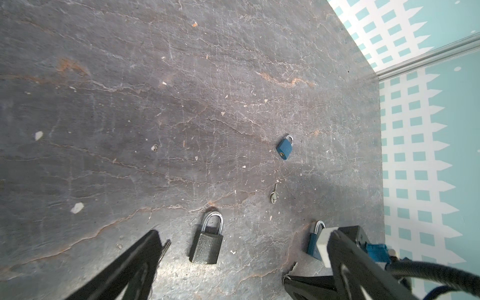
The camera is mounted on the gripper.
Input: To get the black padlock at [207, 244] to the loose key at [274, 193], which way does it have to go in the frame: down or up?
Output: Up.
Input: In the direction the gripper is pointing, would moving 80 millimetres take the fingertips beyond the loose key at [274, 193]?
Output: Nope.
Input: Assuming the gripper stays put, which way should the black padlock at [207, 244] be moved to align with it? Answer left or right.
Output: Right.
